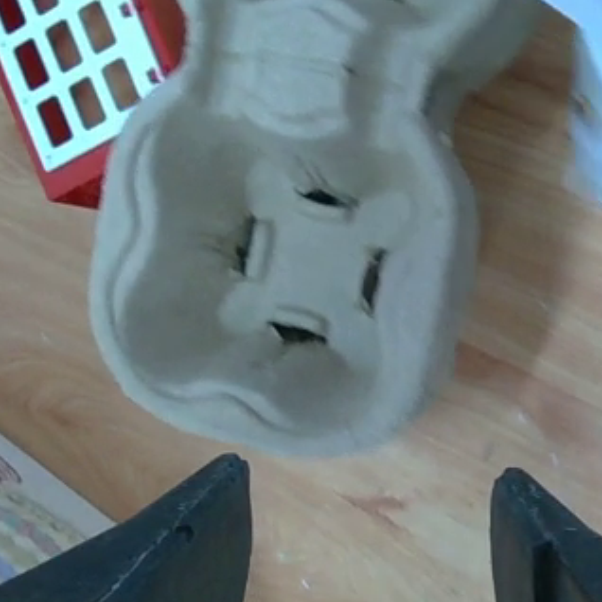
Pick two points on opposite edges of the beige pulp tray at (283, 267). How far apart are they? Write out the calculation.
True size: about 10.5 cm
Edge pixels: (116, 146), (476, 215)
Apparent size = sqrt((476 - 116)^2 + (215 - 146)^2) = 367 px
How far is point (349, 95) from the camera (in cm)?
21.4
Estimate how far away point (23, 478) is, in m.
0.32
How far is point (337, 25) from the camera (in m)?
0.21
